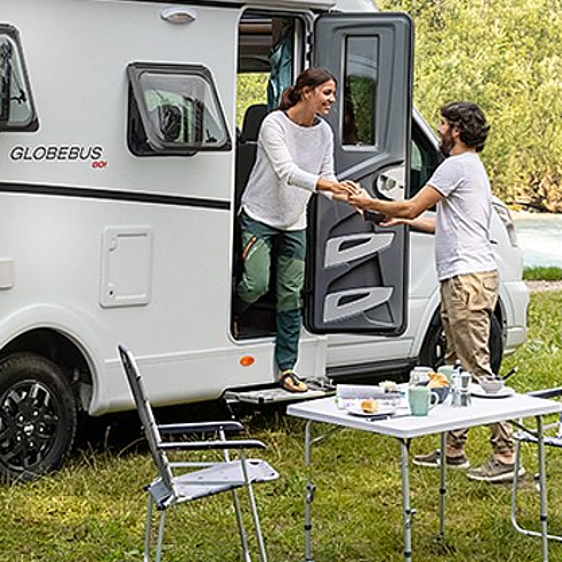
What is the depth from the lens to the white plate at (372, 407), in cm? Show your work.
Edges: (344, 409), (408, 409)
Physical size parallel to the image plane: about 21.4 cm
Size in the image = 408 - 344 = 64 px
Focal length: about 1740 px
Distance = focal length * physical size / size in the image = 1740 * 21.4 / 64 = 581.8 cm
